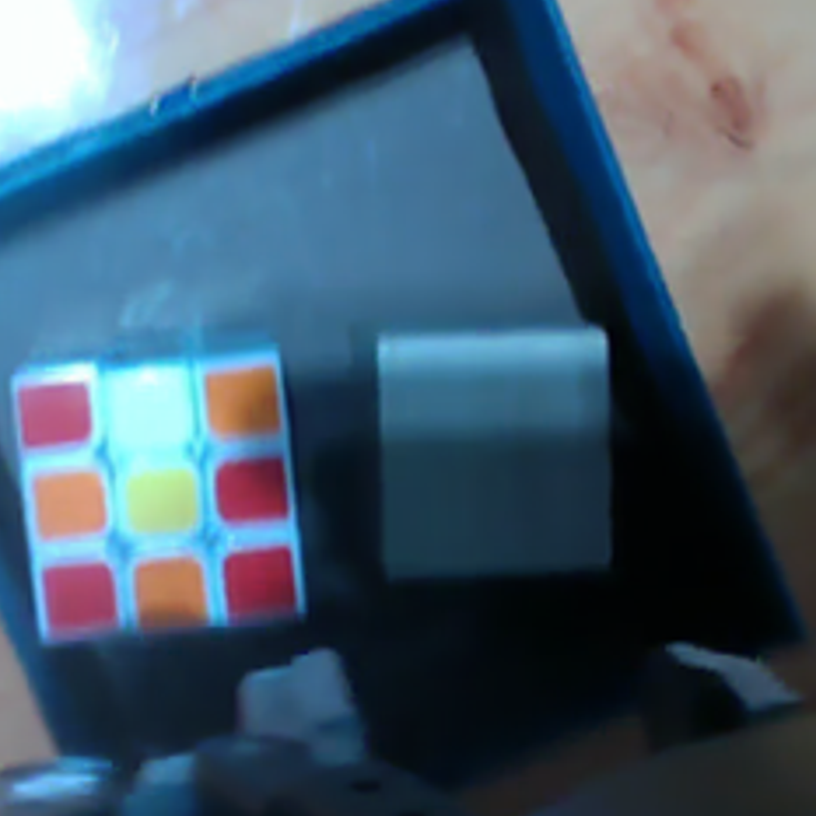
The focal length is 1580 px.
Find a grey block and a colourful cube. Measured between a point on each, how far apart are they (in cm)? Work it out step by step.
Grey block: pixel (499, 453), depth ≈ 33.2 cm
Colourful cube: pixel (152, 499), depth ≈ 32.2 cm
Offset across the image ≈ 7.3 cm
Depth offset = 33.2 − 32.2 = 1.0 cm
Total distance = √(offset across the image² + depth offset²) = √(7.3² + 1.0²) = 7.4 cm
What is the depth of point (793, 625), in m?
0.318
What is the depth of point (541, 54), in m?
0.313
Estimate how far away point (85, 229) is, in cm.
37.6
